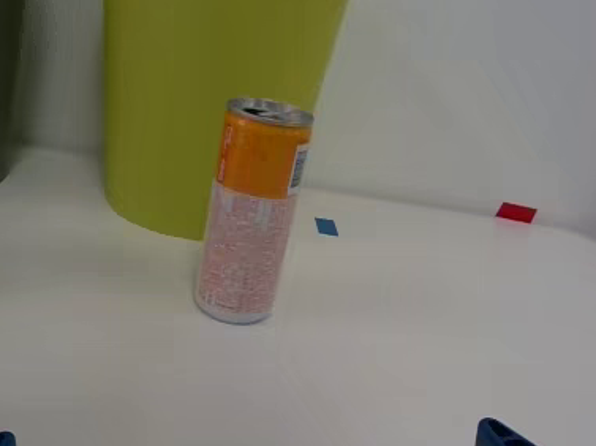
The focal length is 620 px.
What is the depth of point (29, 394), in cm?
30.4
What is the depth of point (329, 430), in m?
0.321
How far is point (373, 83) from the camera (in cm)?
61.8
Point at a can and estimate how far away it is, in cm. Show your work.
Location: (252, 212)
Edge pixels: (230, 324), (272, 101)
Size in the image = sqrt((272 - 230)^2 + (324 - 101)^2) = 227 px
True size: about 13.9 cm
Distance from the camera = focal length * true size / size in the image = 620 * 13.9 / 227 = 38.0 cm
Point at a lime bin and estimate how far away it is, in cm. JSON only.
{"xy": [218, 65], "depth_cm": 42.7}
